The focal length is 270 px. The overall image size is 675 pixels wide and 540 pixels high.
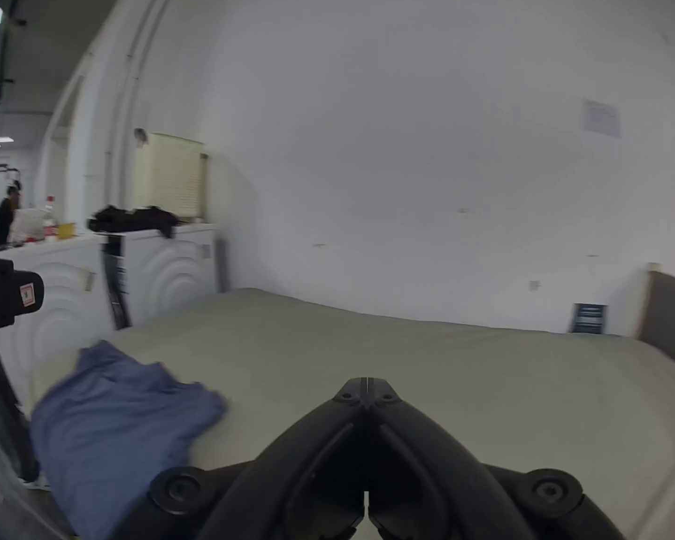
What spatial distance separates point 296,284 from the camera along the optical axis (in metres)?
1.35

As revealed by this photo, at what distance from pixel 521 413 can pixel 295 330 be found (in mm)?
739

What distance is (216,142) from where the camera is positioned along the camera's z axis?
1.45 metres

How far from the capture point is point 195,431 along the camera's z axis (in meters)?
0.41

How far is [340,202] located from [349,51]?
0.79m

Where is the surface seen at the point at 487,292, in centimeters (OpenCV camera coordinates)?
(62.2, 9.8, 98.9)

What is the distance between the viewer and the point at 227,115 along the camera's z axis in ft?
4.54

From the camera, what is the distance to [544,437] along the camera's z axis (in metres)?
0.35

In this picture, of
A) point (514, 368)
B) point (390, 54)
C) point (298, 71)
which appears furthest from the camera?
point (298, 71)

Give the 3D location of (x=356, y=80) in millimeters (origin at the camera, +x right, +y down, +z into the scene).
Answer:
(65, -893, 1051)

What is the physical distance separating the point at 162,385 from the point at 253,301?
68.4 cm

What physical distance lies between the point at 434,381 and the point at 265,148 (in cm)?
131.9

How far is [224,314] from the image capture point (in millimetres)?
1026

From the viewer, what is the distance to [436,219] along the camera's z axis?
1029mm

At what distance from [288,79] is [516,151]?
1.18 m

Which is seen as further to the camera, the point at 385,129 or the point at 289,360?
the point at 385,129

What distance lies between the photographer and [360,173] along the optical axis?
112.7 cm

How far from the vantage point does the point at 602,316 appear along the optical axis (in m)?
0.77

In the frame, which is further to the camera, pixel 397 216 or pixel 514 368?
pixel 397 216

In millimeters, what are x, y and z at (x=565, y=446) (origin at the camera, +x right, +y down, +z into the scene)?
(427, 353, 309)

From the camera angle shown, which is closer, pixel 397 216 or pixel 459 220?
pixel 459 220

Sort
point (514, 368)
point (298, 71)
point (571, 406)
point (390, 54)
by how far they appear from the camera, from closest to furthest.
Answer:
point (571, 406)
point (514, 368)
point (390, 54)
point (298, 71)

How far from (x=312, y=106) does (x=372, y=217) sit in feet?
2.10
